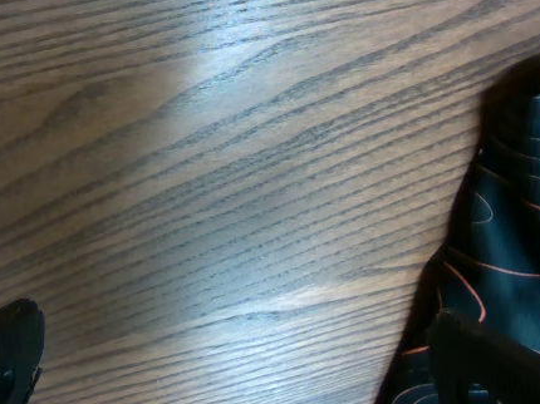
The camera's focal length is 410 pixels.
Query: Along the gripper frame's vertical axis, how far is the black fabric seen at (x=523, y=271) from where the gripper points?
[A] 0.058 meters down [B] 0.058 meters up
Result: [A]
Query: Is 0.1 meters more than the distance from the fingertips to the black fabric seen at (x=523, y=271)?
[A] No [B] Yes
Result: [A]
